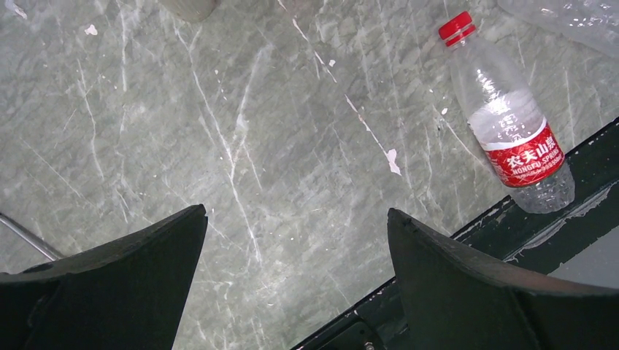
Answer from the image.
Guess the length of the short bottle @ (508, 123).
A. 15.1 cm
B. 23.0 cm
B
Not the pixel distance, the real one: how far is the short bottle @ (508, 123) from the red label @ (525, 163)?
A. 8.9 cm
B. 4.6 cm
B
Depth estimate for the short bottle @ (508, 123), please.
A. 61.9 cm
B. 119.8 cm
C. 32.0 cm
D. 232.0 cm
C
